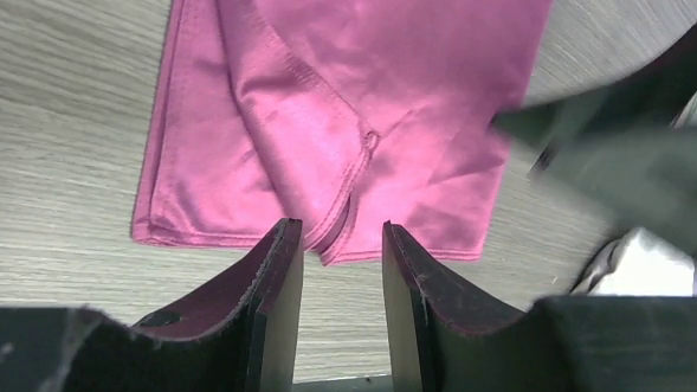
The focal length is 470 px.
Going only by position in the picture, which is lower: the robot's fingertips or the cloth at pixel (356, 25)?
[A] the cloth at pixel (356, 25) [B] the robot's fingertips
B
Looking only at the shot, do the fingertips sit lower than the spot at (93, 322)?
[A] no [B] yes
A
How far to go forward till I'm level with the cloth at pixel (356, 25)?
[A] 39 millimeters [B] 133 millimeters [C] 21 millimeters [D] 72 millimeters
B
